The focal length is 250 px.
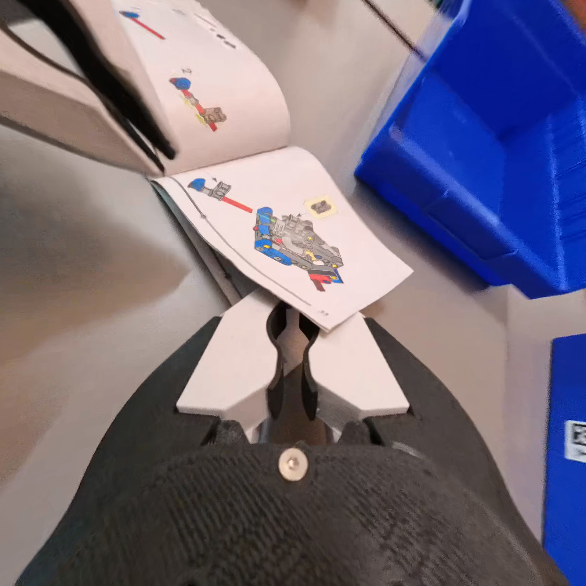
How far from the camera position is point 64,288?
0.364 ft

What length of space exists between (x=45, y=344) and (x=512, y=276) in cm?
31.4

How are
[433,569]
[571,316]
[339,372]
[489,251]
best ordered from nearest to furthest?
[433,569], [339,372], [489,251], [571,316]

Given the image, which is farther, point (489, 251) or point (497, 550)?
point (489, 251)

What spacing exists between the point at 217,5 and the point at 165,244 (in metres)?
0.218

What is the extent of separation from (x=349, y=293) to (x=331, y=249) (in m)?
0.038

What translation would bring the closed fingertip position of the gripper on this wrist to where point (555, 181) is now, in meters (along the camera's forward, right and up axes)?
(0.108, 0.279, 0.104)

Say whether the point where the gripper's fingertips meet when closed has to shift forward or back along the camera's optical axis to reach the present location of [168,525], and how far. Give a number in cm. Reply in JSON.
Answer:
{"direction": "back", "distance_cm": 11.1}

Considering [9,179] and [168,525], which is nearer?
[168,525]

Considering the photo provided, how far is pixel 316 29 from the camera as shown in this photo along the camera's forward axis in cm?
24.8

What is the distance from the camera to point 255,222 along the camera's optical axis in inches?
5.41

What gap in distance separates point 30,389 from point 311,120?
0.811ft

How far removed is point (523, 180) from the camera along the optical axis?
294 millimetres

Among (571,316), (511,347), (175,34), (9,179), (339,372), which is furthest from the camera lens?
(571,316)

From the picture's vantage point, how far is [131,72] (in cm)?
6.7

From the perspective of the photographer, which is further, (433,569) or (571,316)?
(571,316)

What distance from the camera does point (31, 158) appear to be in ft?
0.391

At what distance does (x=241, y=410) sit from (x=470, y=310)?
243mm

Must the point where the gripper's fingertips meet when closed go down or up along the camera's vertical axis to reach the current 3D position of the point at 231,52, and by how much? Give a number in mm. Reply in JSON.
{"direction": "up", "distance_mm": 145}

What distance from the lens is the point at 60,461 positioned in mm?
96

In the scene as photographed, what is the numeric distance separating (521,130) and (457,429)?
0.472 meters

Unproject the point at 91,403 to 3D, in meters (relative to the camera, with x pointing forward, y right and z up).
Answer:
(0.104, -0.085, -0.047)

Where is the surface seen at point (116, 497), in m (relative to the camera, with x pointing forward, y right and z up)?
(0.048, -0.035, -0.040)

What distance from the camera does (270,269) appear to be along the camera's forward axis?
0.379 ft

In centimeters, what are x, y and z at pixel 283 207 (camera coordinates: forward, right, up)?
(15.3, -0.6, 5.4)

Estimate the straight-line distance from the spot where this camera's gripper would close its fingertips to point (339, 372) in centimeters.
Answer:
8.9

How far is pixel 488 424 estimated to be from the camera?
0.199m
